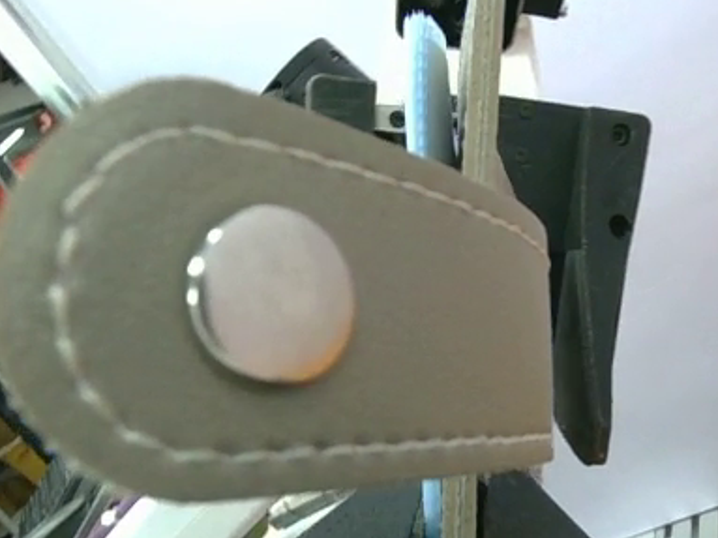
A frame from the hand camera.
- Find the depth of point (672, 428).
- Looks like 0.699 m.
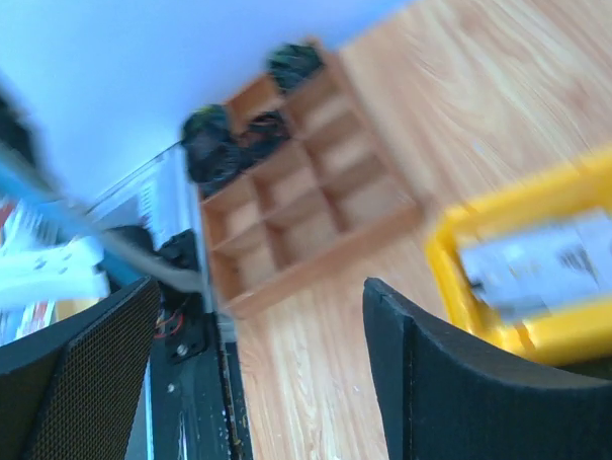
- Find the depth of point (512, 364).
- Looks like 0.079 m.
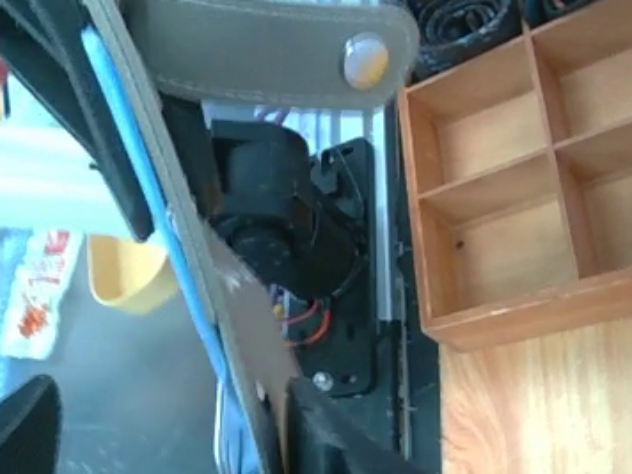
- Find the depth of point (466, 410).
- Looks like 0.472 m.
